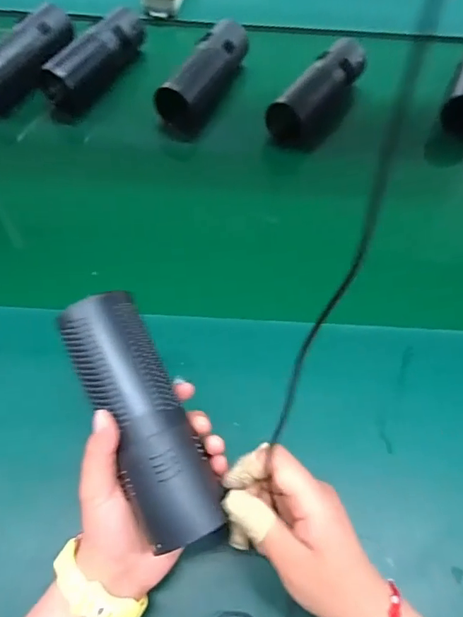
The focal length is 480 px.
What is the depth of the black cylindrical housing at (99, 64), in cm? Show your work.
Edge pixels: (52, 108), (142, 18)
Real span ≈ 17.2 cm
Span in the image = √((142 − 52)² + (108 − 18)²) = 127 px
Distance = focal length × real span ÷ span in the image = 480 × 17.2 ÷ 127 = 65.0 cm
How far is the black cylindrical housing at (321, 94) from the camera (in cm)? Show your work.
Edge pixels: (274, 144), (365, 54)
Real span ≈ 16.6 cm
Span in the image = √((365 − 274)² + (144 − 54)²) = 128 px
Distance = focal length × real span ÷ span in the image = 480 × 16.6 ÷ 128 = 62.3 cm
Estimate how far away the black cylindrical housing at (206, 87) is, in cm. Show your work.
Edge pixels: (245, 30), (164, 127)
Real span ≈ 16.8 cm
Span in the image = √((245 − 164)² + (127 − 30)²) = 126 px
Distance = focal length × real span ÷ span in the image = 480 × 16.8 ÷ 126 = 64.0 cm
